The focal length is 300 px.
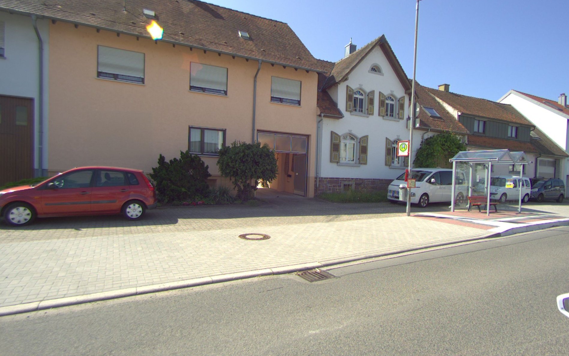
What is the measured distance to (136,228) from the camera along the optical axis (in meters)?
7.39

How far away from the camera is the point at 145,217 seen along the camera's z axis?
8.89m

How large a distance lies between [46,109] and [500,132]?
98.4ft

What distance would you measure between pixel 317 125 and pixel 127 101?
940 centimetres

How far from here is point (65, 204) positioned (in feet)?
24.7

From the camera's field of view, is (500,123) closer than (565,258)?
No

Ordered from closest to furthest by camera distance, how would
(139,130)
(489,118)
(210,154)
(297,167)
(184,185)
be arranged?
(184,185) → (139,130) → (210,154) → (297,167) → (489,118)

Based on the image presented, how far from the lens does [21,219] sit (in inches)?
282

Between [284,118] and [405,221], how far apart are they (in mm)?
8440

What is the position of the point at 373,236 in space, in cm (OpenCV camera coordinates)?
(226, 143, 748)

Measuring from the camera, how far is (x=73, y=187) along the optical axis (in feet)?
28.7

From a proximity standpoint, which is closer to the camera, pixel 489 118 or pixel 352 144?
pixel 352 144

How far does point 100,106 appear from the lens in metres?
12.2

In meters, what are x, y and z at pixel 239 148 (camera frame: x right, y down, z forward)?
(-1.83, -1.16, 12.08)

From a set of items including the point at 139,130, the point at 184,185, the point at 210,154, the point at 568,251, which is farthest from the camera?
the point at 210,154

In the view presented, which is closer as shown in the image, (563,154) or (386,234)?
(386,234)

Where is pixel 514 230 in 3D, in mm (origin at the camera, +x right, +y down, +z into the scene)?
(7419, 1617, 9482)

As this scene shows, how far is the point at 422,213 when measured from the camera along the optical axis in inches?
464

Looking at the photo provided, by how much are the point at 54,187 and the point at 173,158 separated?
19.8ft

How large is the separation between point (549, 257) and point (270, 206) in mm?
8834

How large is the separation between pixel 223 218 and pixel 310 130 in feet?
28.2

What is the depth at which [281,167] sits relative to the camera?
20.1m

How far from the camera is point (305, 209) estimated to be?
1194 centimetres
